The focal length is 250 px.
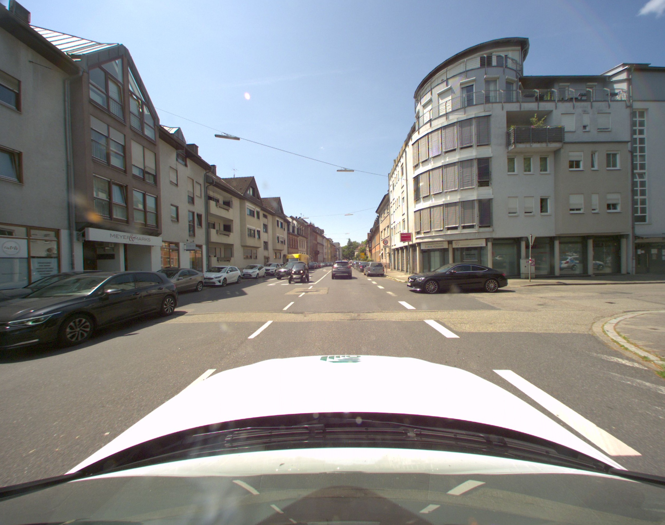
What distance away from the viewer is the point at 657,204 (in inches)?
670

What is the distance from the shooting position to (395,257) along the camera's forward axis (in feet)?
108

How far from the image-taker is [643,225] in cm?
1702

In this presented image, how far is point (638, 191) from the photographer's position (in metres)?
17.2

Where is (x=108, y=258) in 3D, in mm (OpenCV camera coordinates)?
(-13064, -132, 14187)

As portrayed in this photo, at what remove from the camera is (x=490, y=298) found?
950 centimetres

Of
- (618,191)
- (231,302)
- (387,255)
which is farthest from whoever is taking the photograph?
(387,255)

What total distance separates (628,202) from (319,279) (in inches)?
876

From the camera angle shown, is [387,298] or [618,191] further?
[618,191]

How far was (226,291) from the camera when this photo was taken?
14.0 m

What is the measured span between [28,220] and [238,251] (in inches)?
804

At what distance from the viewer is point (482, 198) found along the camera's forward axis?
16.7 meters

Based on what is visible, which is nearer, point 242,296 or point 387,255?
point 242,296

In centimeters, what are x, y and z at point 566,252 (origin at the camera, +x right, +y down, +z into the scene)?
(1602, -58, 1735)

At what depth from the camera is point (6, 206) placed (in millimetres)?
9259

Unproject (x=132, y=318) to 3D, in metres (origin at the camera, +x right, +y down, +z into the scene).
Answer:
(-5.31, 1.46, 6.45)

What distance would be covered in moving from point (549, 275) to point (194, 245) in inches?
1040

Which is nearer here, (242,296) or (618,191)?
(242,296)

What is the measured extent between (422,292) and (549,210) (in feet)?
41.0

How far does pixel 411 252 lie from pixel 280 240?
28.0 m

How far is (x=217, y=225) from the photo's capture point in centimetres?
2782

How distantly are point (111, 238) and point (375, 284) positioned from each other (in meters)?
14.8

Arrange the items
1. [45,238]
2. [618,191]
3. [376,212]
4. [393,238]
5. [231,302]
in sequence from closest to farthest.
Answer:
1. [231,302]
2. [45,238]
3. [618,191]
4. [393,238]
5. [376,212]
